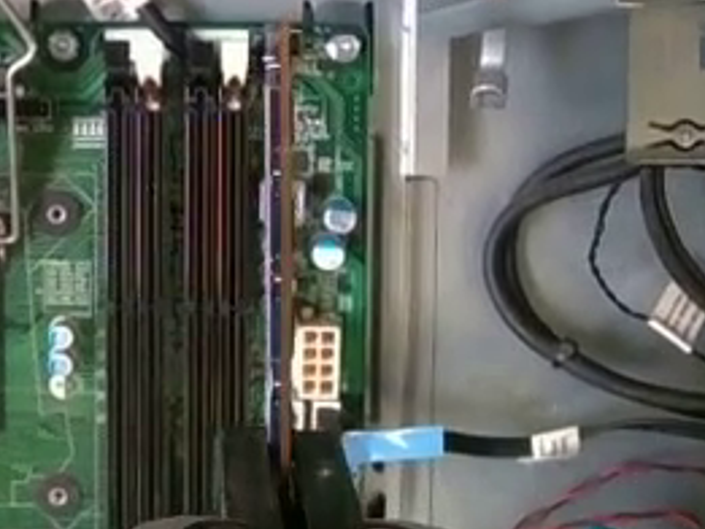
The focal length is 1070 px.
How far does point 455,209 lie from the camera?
0.982 feet

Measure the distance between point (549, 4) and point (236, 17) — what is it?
12.9cm

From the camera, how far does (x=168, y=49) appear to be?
0.261 m

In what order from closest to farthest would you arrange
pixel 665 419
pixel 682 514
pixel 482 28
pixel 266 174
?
pixel 482 28
pixel 266 174
pixel 665 419
pixel 682 514

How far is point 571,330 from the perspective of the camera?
1.014ft

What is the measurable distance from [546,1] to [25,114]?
0.145 meters

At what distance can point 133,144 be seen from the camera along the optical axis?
0.870 ft

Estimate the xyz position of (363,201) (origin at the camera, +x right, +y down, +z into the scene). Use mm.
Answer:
(2, -17, 282)

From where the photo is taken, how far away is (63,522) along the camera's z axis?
0.285 m

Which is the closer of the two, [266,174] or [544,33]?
[266,174]

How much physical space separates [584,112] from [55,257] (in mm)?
148

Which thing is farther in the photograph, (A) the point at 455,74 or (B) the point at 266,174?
(A) the point at 455,74

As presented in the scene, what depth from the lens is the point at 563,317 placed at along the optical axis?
30.9 centimetres

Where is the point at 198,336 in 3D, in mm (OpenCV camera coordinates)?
(-40, 18, 276)

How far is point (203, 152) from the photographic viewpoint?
268 mm

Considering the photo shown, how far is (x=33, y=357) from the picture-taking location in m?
0.276

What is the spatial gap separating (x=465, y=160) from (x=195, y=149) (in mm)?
76
